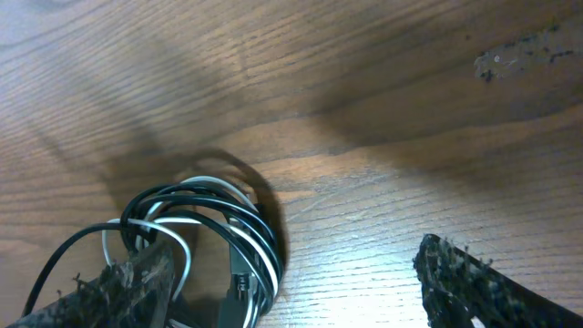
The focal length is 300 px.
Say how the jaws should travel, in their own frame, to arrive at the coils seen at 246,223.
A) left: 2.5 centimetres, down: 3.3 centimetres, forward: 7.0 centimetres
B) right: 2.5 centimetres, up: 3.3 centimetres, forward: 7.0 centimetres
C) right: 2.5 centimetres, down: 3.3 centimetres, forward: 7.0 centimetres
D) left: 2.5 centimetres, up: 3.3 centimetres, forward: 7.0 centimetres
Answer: A
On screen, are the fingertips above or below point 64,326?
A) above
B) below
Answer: A
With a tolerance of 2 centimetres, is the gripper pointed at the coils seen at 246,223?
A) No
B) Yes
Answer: A
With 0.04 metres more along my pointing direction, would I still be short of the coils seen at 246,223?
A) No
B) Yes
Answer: B
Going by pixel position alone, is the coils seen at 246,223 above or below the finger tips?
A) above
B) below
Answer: A
